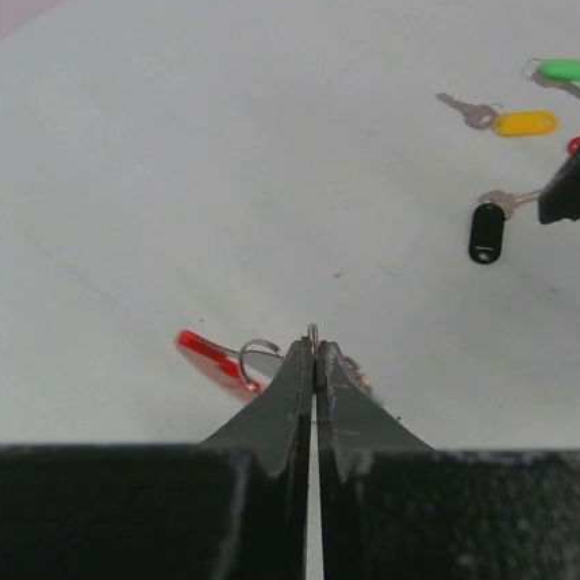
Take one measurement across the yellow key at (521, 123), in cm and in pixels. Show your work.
Physical size ~ 4.9 cm
Opposite edges: (492, 125), (556, 122)
Size in pixels = sqrt((556 - 492)**2 + (125 - 122)**2) = 64 px
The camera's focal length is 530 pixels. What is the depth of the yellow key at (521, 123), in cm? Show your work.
Distance from the camera = focal length * physical size / size in pixels = 530 * 4.9 / 64 = 40.6 cm
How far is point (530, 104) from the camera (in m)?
0.423
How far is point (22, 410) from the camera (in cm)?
35.3
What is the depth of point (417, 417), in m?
0.323
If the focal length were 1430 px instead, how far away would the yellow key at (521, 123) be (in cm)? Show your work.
Distance from the camera = focal length * physical size / size in pixels = 1430 * 4.9 / 64 = 109.5 cm
